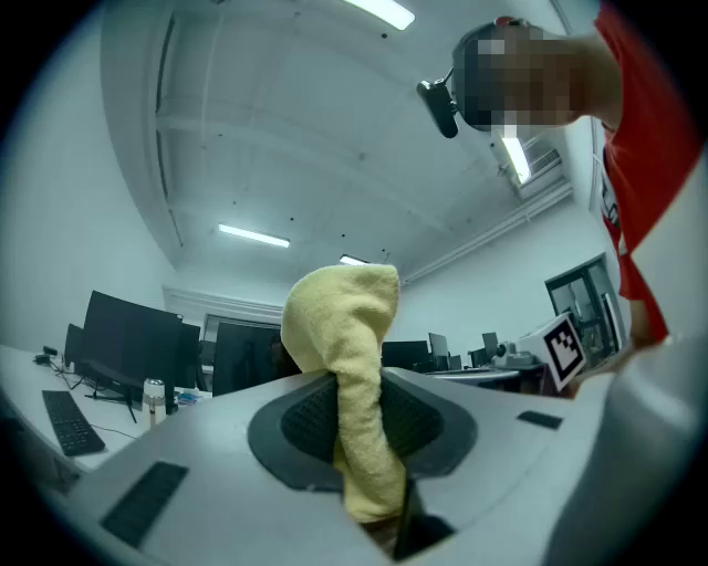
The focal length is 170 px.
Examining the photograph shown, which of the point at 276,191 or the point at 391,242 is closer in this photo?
the point at 276,191

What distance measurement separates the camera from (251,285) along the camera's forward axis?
136.38 inches

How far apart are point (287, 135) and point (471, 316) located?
13.822 feet

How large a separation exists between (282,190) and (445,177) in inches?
105.82

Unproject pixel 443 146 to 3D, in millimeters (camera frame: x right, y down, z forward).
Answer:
(1243, -1971, 1822)

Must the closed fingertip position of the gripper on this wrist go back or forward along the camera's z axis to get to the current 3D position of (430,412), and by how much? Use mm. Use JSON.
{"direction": "back", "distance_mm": 50}

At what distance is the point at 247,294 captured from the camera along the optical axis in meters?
3.346

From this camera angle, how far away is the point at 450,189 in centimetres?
244.8

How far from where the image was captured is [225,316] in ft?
10.345

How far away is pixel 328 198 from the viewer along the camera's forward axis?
2661 millimetres

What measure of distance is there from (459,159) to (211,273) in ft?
17.213

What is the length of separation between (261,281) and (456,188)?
446.4 cm

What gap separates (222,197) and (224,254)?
1558mm

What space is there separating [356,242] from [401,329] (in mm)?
2474

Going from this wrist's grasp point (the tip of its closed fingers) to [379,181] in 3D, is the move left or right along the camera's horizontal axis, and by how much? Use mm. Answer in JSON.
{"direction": "right", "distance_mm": 370}

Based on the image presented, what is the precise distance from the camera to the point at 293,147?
1.830 meters

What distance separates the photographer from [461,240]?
315.1 centimetres

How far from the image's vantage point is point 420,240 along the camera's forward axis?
3.642m

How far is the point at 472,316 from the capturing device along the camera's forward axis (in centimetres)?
277.4

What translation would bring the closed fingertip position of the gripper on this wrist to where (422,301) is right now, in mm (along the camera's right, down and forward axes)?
(1577, 374, 3732)

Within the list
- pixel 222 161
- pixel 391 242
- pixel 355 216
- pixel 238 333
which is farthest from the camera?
pixel 391 242

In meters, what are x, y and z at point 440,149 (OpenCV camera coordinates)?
(1.224, -1.944, 1.870)

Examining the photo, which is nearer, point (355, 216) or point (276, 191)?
point (276, 191)

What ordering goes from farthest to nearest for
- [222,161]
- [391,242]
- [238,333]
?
1. [391,242]
2. [222,161]
3. [238,333]

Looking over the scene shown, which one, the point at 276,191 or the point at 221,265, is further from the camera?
the point at 221,265

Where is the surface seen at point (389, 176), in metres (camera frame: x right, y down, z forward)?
(0.527, -1.685, 2.317)

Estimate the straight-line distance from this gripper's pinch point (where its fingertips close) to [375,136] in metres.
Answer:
2.625
